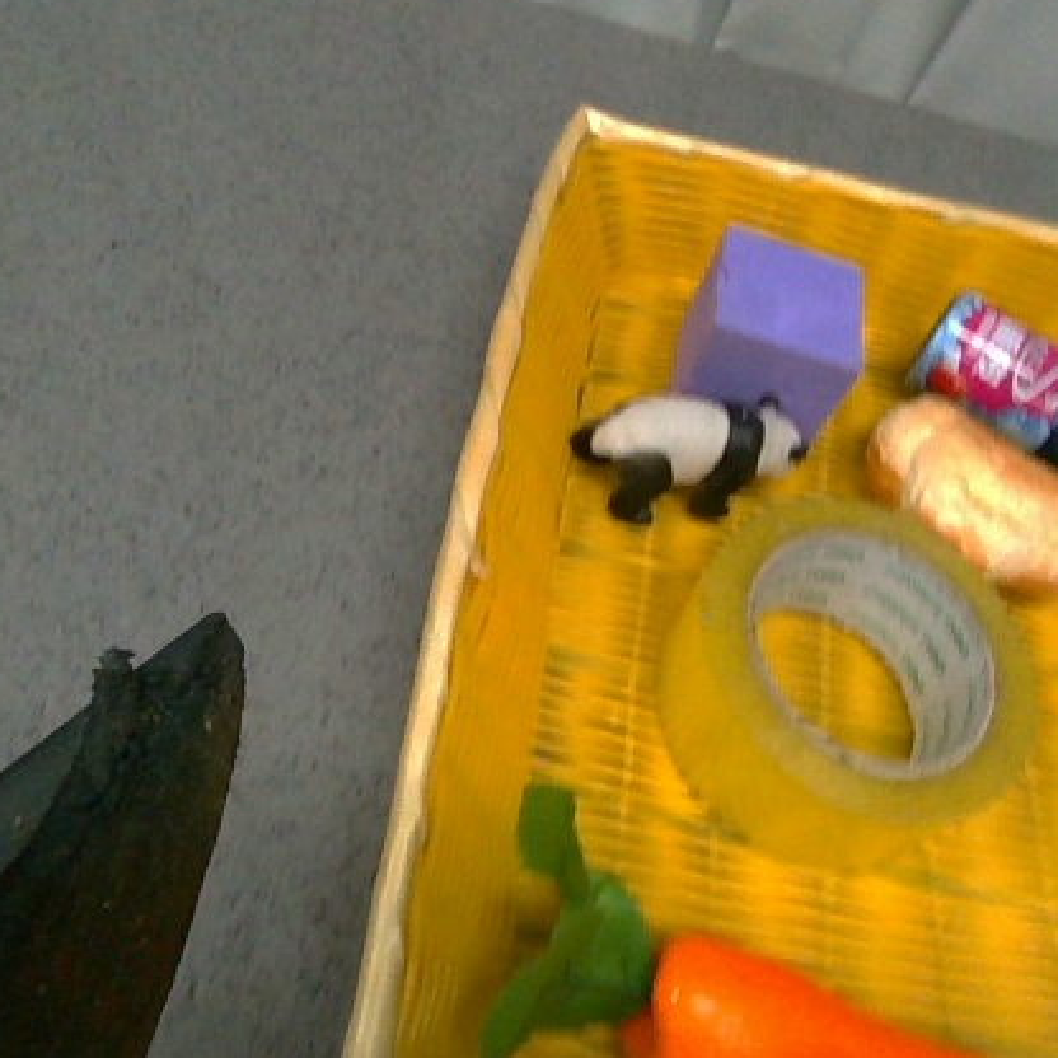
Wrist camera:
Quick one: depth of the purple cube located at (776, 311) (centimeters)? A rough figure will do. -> 38 cm.
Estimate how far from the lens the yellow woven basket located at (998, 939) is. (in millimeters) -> 321 mm.
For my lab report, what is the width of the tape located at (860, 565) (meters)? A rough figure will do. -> 0.12 m.
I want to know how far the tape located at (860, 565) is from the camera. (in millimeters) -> 352 mm.
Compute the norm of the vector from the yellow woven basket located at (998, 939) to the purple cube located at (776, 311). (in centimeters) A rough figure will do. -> 23 cm.
